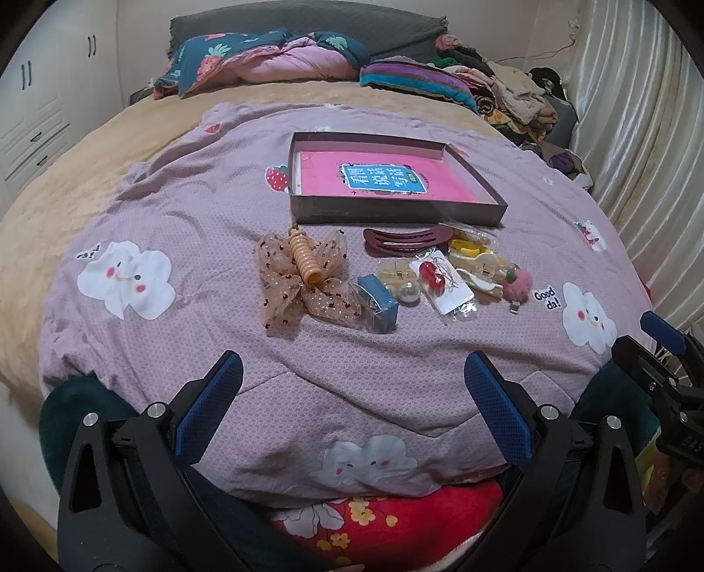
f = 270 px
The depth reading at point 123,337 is 18.3 centimeters.
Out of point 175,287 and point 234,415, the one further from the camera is point 175,287.
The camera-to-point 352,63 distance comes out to 105.1 centimeters.
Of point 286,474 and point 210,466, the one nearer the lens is point 210,466.
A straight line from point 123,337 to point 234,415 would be 13.3 centimeters long.
